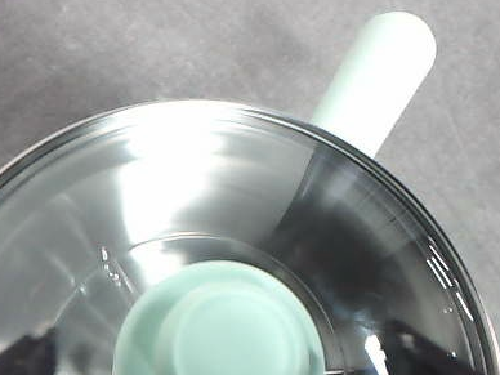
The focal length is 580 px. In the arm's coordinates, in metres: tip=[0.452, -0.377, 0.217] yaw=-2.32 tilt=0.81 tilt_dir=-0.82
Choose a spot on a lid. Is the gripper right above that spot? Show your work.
Lid: at (90, 224)
Going straight down, the gripper lands at: (224, 340)
Gap right in the picture ≈ -0.037 m
Gap up in the picture ≈ 0.044 m
Picture right, in the arm's axes = (cos(yaw), sin(yaw)) = (cos(-2.32), sin(-2.32)) = (-0.681, -0.732)
Picture up, in the arm's axes = (-sin(yaw), cos(yaw)) = (0.732, -0.681)
Move = gap right · picture right + gap up · picture up = -0.037 · (-0.681, -0.732) + 0.044 · (0.732, -0.681) = (0.057, -0.003) m
Target = tip + move = (0.452, -0.377) + (0.057, -0.003) = (0.509, -0.380) m
Length of the move = √(0.057² + (-0.003)²) = 0.057 m
Lined up (within 0.02 m)? 0.057 ≥ 0.02, so no
